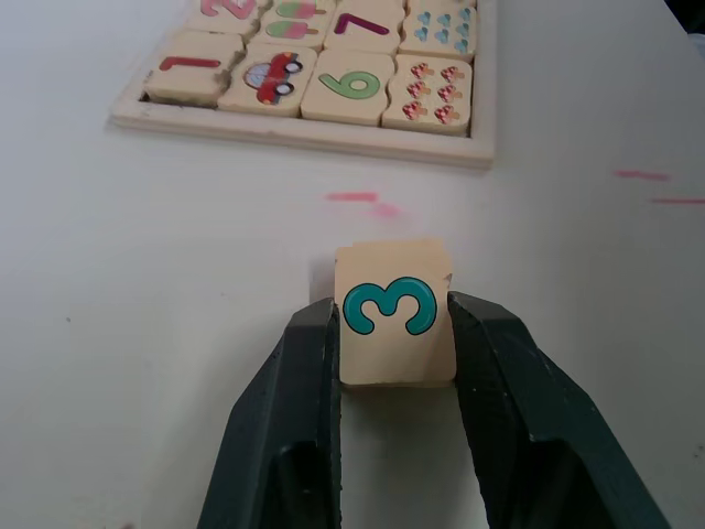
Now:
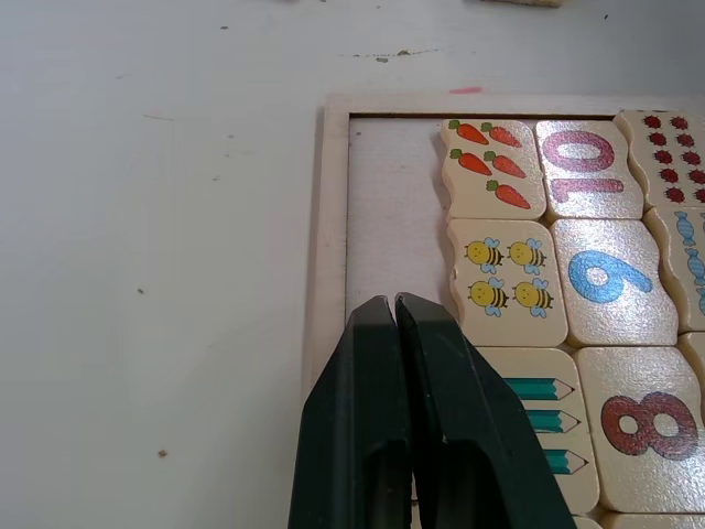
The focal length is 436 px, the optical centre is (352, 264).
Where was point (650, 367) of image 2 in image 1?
out of view
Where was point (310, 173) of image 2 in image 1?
out of view
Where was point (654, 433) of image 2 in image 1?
out of view
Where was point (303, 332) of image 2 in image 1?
out of view
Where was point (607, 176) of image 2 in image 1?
out of view
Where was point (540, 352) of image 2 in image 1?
out of view
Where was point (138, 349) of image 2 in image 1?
out of view
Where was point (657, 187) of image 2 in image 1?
out of view
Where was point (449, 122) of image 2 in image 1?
out of view
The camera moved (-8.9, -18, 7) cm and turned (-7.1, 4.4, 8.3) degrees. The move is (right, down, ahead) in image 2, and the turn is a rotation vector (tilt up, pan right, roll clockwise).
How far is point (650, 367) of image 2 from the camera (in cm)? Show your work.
Same point in image 1: out of view, so can't triangulate
Depth by eye ≈ 10.3 cm
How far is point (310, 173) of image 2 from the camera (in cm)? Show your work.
Same point in image 1: out of view, so can't triangulate
Depth by eye ≈ 13.2 cm
